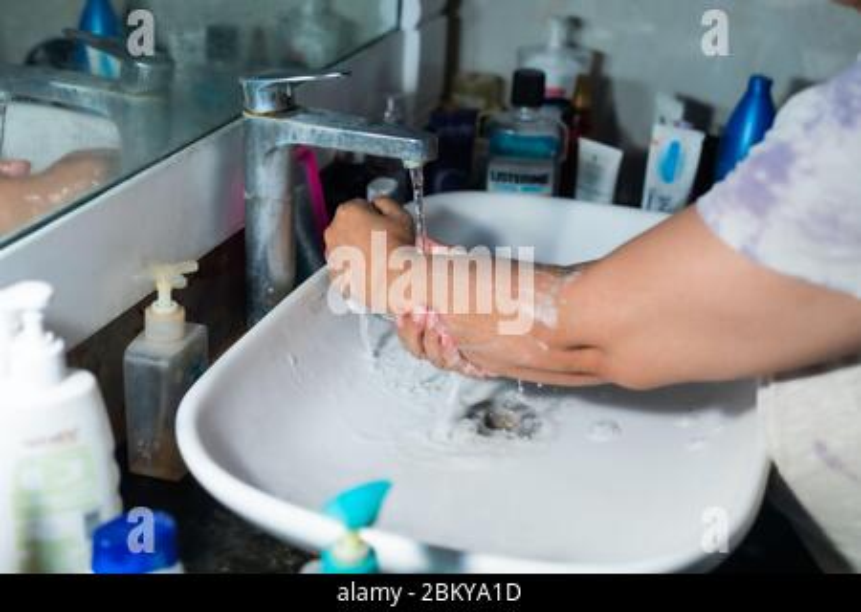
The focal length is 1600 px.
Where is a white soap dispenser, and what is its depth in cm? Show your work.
Pixel: (161, 377)
Edge pixels: (150, 475), (176, 264)
Size in pixels = √((176 − 150)² + (475 − 264)²) = 213 px
Physical size ≈ 17.2 cm
Depth = focal length × physical size / size in pixels = 1600 × 17.2 / 213 = 129.2 cm
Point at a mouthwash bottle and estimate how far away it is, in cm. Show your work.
Pixel: (525, 142)
Edge pixels: (523, 192), (529, 69)
Size in pixels = √((529 − 523)² + (192 − 69)²) = 123 px
Physical size ≈ 13.8 cm
Depth = focal length × physical size / size in pixels = 1600 × 13.8 / 123 = 179.5 cm
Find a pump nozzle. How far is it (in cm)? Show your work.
Pixel: (165, 305)
Edge pixels: (161, 341), (175, 264)
Size in pixels = √((175 − 161)² + (341 − 264)²) = 78 px
Physical size ≈ 6.3 cm
Depth = focal length × physical size / size in pixels = 1600 × 6.3 / 78 = 129.2 cm
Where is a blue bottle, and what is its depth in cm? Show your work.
Pixel: (747, 125)
Edge pixels: (718, 180), (770, 79)
Size in pixels = √((770 − 718)² + (180 − 79)²) = 114 px
Physical size ≈ 12.9 cm
Depth = focal length × physical size / size in pixels = 1600 × 12.9 / 114 = 181.1 cm
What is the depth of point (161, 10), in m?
1.66
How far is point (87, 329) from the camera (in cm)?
128.4
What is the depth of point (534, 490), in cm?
130.1
